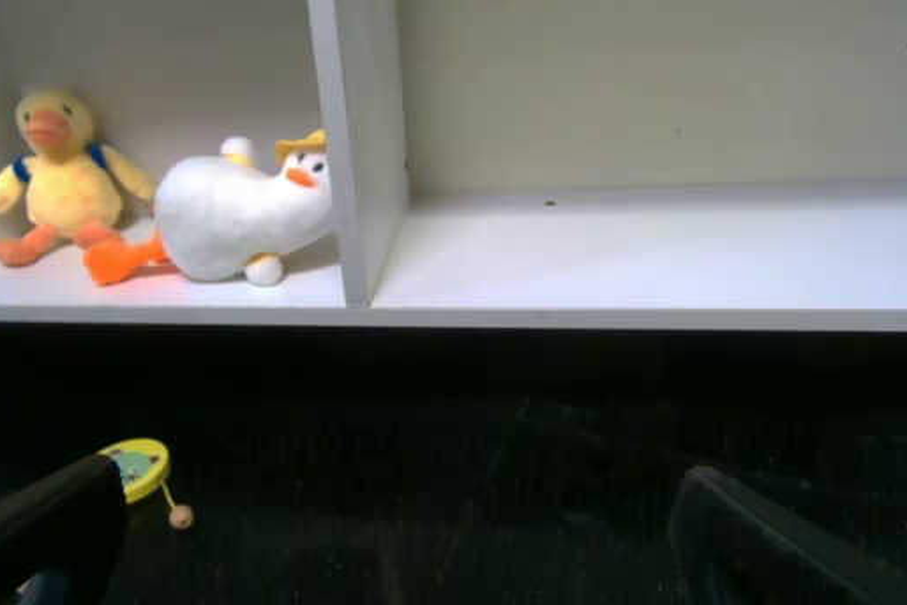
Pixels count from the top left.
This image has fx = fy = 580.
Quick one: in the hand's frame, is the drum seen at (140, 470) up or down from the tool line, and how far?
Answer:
Shift 17.1 centimeters down.
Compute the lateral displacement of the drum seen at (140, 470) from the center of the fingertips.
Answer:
Roughly 15.1 centimeters left.
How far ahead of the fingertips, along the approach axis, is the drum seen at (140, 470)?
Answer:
Estimated 16.5 centimeters.
